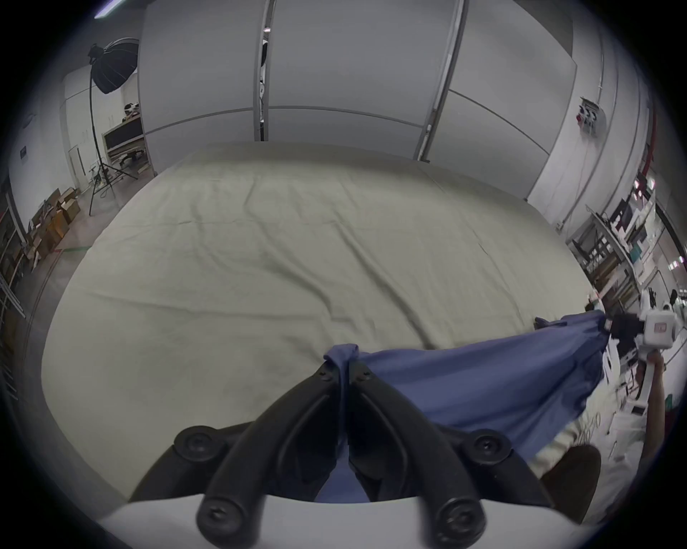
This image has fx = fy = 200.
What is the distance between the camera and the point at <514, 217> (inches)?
Estimated at 25.7 in.
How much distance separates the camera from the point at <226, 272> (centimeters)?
Roughly 28.9 cm.
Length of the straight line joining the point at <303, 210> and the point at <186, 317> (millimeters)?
That's roughly 301 mm.
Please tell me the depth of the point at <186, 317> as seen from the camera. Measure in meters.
Depth: 0.232 m.
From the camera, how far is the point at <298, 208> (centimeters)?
Close to 41.2 cm.
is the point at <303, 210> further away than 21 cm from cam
Yep.
